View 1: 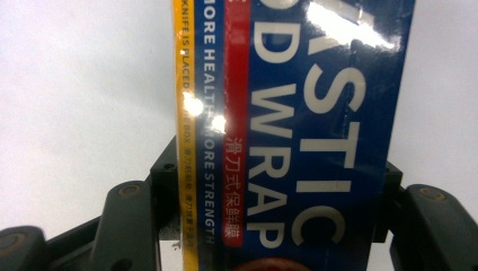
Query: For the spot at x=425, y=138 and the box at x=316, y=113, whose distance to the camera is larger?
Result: The spot at x=425, y=138
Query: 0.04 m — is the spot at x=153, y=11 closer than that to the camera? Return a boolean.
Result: False
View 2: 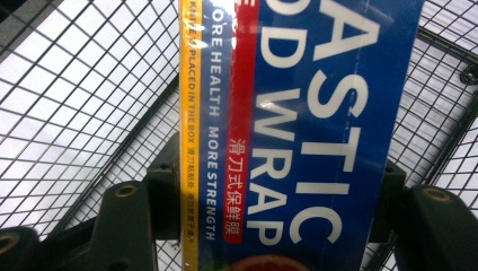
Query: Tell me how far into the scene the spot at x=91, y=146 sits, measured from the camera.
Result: 0.204 m
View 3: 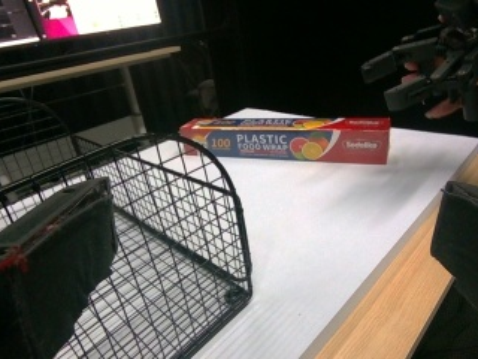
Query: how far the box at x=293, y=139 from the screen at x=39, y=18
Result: 1.678 m
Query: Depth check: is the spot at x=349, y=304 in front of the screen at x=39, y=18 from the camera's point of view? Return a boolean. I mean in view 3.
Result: True
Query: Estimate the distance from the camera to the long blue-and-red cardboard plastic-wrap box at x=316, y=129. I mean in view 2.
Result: 0.054 m
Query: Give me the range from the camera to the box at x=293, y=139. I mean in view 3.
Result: 0.496 m
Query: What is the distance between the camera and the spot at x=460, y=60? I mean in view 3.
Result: 0.312 m
